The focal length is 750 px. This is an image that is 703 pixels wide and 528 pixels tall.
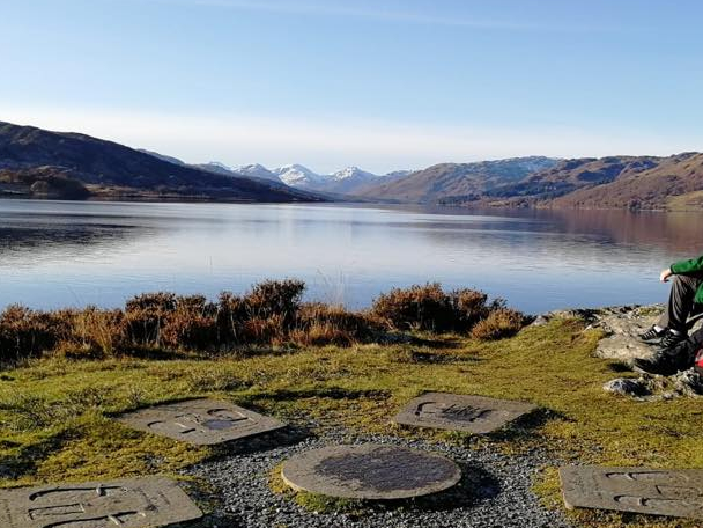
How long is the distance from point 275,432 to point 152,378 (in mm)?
2729

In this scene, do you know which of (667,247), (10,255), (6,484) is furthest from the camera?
(667,247)

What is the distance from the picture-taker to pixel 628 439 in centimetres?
649

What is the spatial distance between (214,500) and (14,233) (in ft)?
142

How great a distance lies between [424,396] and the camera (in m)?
8.04

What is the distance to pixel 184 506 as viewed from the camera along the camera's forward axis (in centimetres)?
496

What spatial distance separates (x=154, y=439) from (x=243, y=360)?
13.7 feet

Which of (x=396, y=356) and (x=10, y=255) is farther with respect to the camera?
(x=10, y=255)

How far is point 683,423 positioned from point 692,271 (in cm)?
268

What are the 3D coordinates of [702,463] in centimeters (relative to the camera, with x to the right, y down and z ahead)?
(282, 161, 577)

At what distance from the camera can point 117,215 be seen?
2836 inches

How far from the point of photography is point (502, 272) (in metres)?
33.3

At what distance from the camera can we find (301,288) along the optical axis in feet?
51.6

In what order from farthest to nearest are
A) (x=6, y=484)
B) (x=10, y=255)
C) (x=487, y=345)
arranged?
(x=10, y=255), (x=487, y=345), (x=6, y=484)

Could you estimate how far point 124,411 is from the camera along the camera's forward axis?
736cm

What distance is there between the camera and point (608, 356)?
10.1 m

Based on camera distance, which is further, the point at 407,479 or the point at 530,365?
the point at 530,365

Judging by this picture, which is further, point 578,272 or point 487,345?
point 578,272

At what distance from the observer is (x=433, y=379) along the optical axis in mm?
9154

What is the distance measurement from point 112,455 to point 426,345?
24.1ft

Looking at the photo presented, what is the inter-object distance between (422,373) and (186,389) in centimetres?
301

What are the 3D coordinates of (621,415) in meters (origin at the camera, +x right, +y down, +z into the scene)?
(2.72, 1.52, 7.29)

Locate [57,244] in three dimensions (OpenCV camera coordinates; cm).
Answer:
(-1462, -91, 3827)
